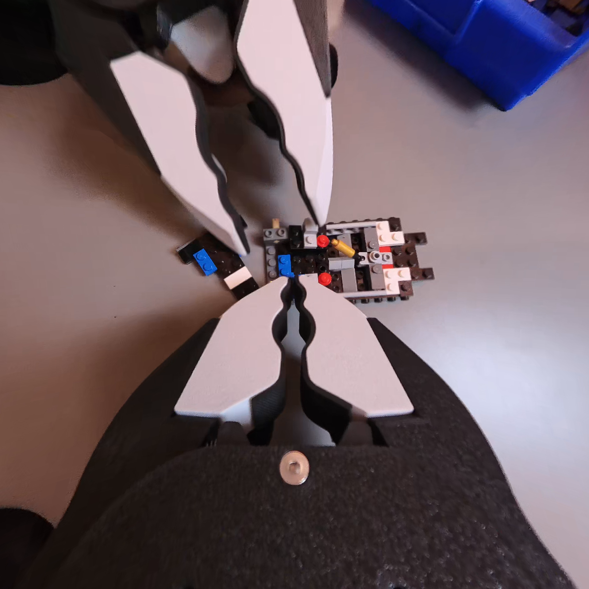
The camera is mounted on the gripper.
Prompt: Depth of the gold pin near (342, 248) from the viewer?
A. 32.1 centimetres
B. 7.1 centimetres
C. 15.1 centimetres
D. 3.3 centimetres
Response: C

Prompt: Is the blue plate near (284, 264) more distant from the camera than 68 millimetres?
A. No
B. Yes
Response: B

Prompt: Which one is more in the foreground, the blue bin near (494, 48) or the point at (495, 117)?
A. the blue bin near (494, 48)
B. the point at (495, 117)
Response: A

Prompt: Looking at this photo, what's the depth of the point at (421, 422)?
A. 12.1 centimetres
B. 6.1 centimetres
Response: B

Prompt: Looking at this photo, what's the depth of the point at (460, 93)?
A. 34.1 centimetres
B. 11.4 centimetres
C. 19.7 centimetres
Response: C

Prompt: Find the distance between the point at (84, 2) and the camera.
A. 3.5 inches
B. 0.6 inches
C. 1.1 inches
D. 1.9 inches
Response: A

